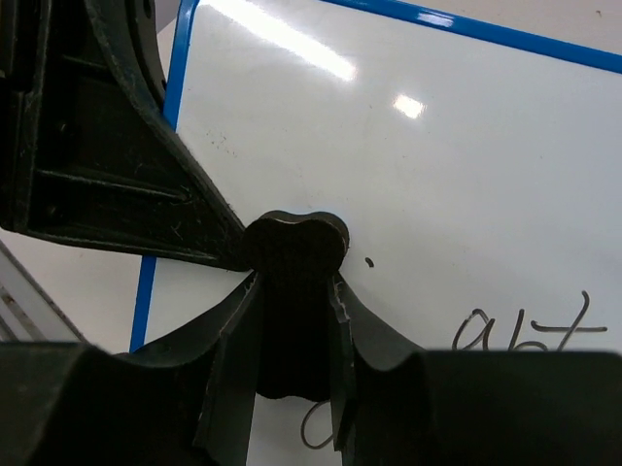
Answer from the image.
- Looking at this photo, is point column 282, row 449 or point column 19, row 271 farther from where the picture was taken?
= point column 19, row 271
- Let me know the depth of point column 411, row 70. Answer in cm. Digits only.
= 14.0
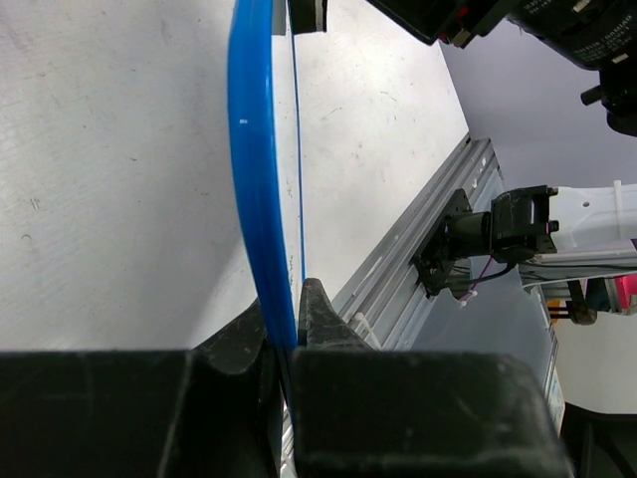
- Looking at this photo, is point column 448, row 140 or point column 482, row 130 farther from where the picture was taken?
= point column 482, row 130
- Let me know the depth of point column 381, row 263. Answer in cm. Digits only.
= 46.3
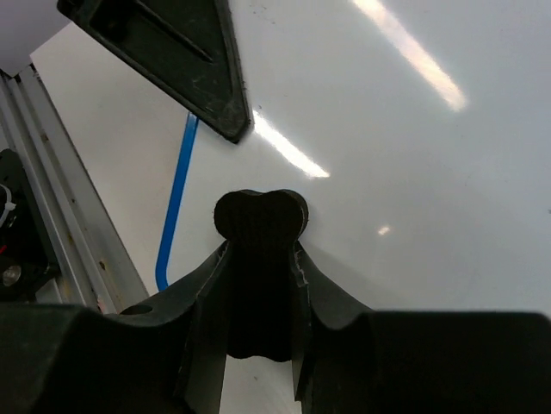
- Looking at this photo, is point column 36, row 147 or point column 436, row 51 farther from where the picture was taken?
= point column 36, row 147
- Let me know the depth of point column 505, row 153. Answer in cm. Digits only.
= 22.0
